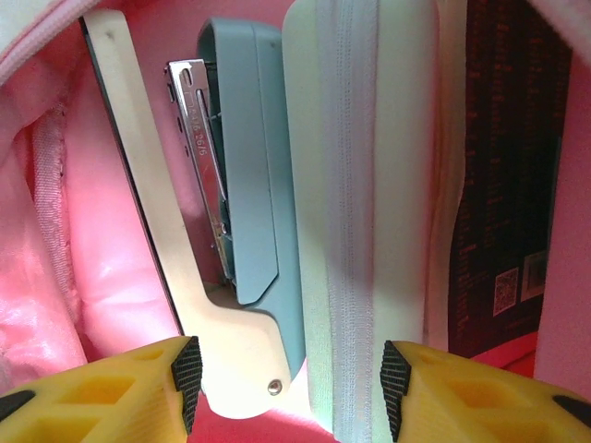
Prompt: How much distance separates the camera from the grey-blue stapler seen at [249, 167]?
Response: about 13.4 centimetres

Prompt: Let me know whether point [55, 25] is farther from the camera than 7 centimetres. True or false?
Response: true

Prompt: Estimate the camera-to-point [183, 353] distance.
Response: about 8.2 centimetres

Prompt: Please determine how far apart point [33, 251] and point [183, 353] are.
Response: about 9.6 centimetres

